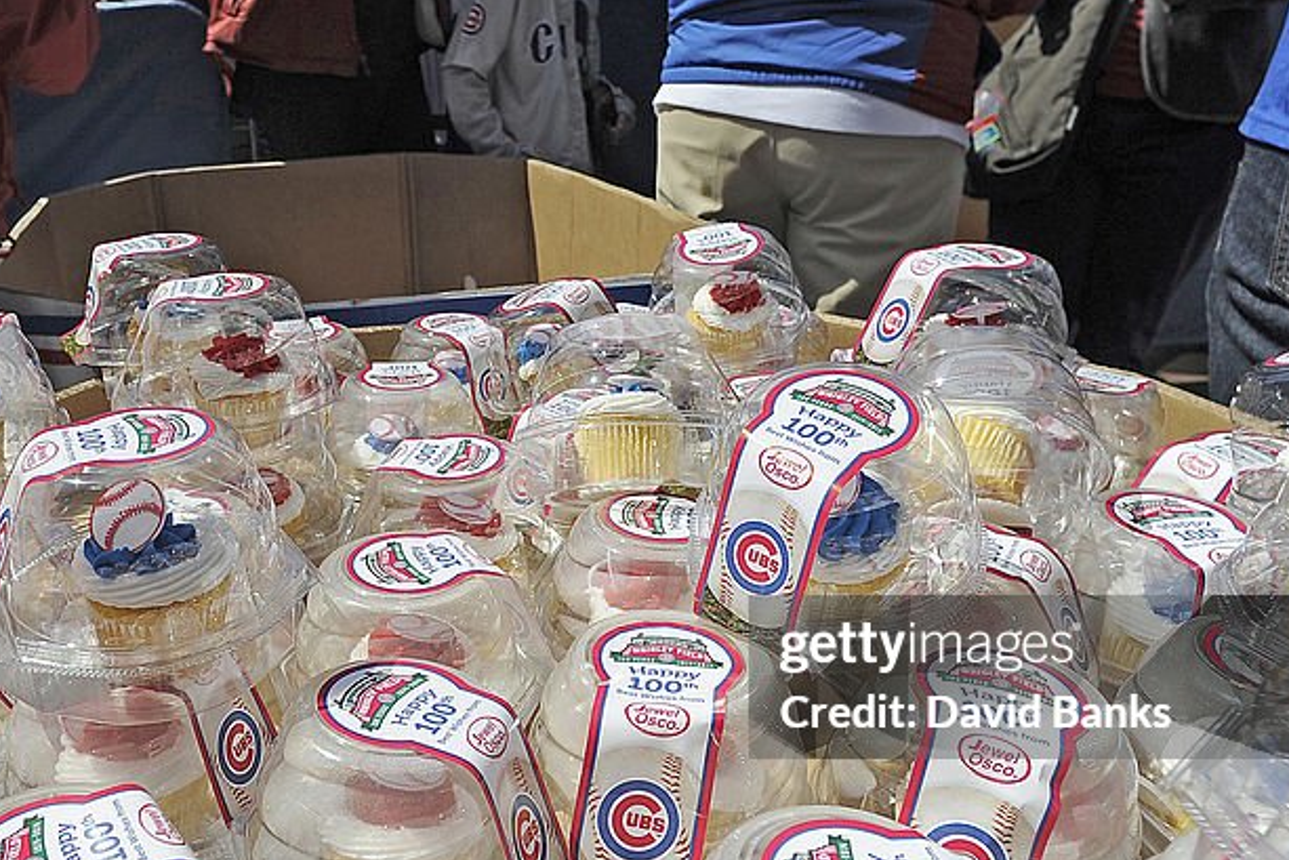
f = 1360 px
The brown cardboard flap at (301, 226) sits 86.6 centimetres from the camera.
